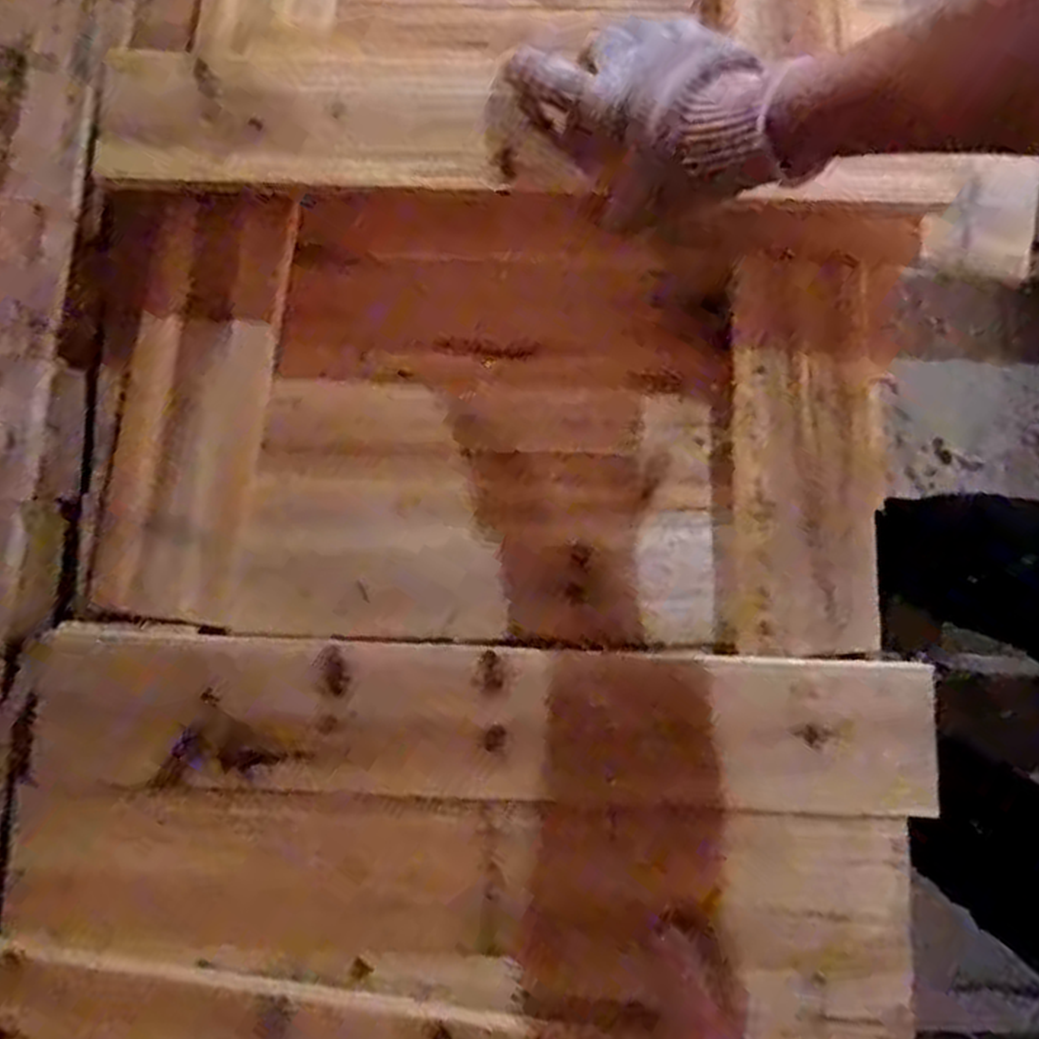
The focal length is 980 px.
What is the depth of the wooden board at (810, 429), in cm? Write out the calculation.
Endpoints: (815, 255), (791, 656)
True size ≈ 25.5 cm
Size in pixels = √((815 − 791)² + (656 − 255)²) = 402 px
Distance from the camera = focal length × true size / size in pixels = 980 × 25.5 / 402 = 62.2 cm
